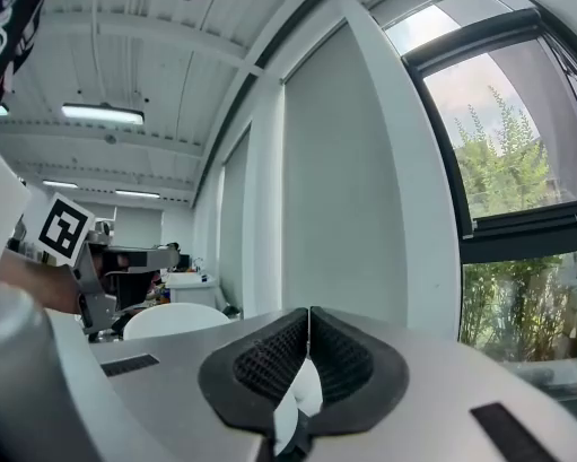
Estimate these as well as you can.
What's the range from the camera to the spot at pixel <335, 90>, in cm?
Roughly 74.6 centimeters.
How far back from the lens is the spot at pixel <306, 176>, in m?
Approximately 0.933 meters.
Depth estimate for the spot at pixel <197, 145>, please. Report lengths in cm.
Looks like 288.9 centimeters.
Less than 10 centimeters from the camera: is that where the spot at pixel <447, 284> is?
No
